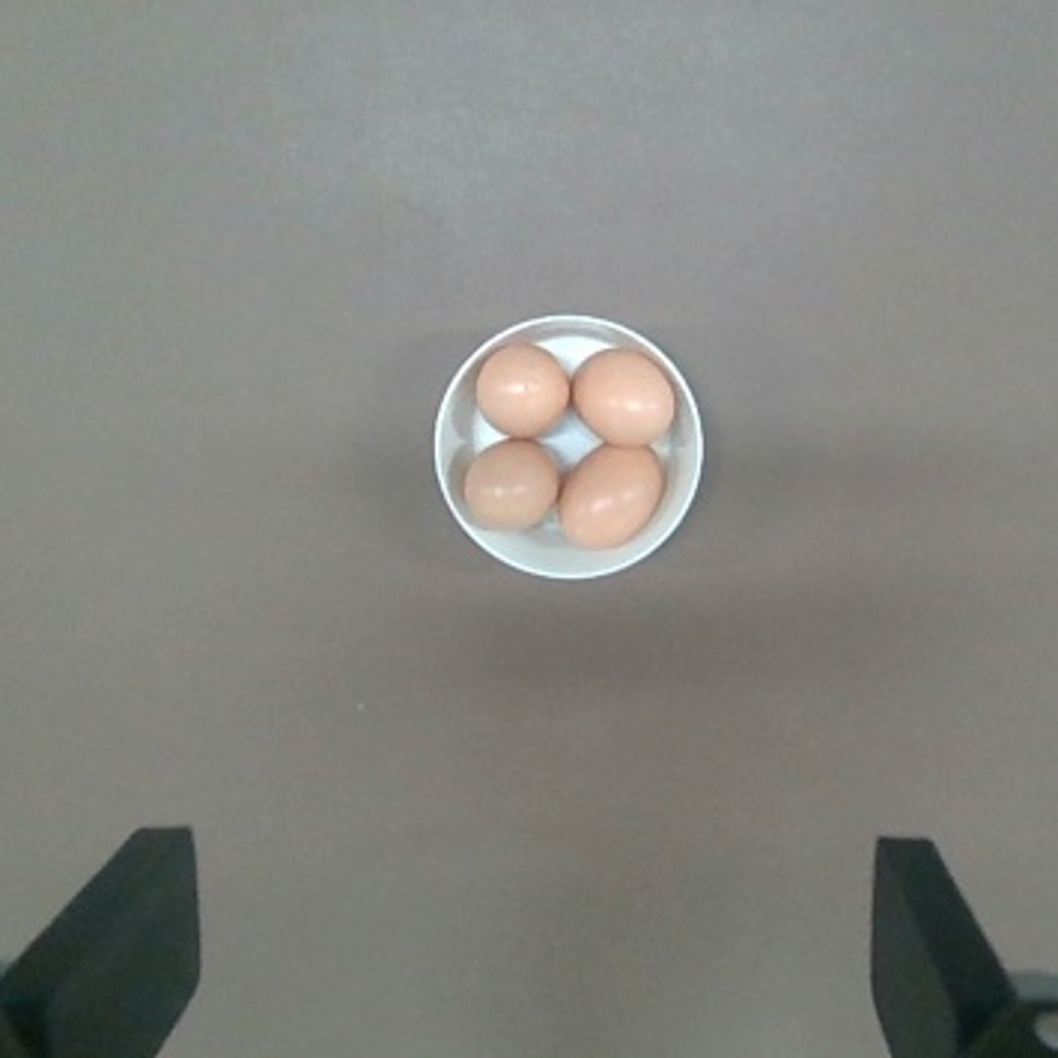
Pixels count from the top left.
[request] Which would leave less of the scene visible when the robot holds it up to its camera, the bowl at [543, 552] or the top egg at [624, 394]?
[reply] The bowl
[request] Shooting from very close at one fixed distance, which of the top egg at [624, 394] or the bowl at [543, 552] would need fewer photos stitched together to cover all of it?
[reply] The top egg
